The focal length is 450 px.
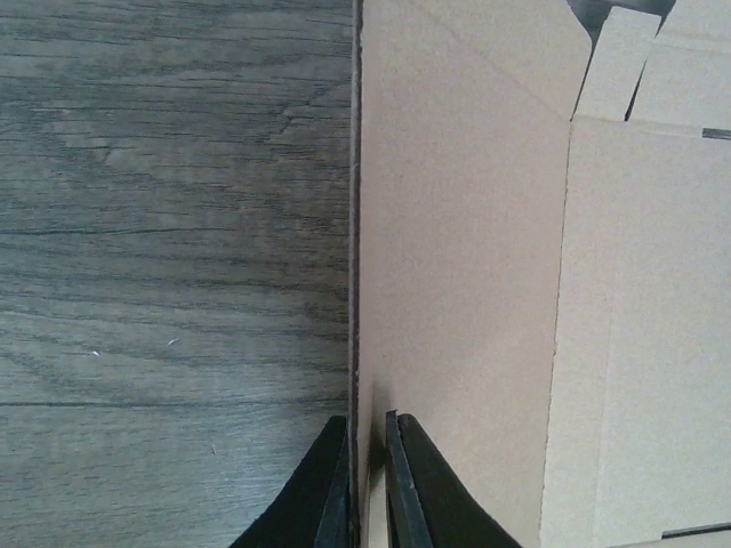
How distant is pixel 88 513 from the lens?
160 millimetres

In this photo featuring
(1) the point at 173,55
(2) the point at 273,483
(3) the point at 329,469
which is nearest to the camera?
(3) the point at 329,469

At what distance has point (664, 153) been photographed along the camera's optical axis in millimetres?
199

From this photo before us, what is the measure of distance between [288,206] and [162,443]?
99mm

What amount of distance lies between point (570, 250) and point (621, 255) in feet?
0.09

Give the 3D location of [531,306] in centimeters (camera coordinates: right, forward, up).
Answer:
(6.8, 18.9, -1.2)

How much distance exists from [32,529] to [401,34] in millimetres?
223

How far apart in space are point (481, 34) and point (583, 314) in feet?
0.41

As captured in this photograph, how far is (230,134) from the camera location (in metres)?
0.16

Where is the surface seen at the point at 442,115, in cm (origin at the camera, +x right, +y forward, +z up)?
(2.8, 17.5, 6.3)

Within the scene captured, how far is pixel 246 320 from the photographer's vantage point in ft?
0.55

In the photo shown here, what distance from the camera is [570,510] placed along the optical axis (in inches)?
8.09

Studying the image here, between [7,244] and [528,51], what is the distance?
0.20m

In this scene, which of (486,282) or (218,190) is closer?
(218,190)

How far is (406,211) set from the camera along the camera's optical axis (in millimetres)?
174

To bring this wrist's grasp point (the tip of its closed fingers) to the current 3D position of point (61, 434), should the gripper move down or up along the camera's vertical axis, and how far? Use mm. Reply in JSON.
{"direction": "down", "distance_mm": 20}

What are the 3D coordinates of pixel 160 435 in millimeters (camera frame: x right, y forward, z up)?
(-77, 163, -58)

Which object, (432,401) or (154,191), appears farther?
(432,401)

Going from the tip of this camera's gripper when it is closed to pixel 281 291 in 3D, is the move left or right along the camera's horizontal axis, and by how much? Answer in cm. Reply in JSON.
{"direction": "left", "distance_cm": 3.4}

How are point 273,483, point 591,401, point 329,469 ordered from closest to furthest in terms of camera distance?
point 329,469 < point 273,483 < point 591,401

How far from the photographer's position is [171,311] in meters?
0.16

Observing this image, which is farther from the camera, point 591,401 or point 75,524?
point 591,401

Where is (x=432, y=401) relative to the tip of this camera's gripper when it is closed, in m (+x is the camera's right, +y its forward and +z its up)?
(0.025, 0.086, -0.015)

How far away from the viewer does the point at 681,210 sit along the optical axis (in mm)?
204

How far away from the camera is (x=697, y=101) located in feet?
0.65

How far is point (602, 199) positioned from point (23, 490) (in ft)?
0.82

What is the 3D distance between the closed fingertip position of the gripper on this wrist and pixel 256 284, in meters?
0.09
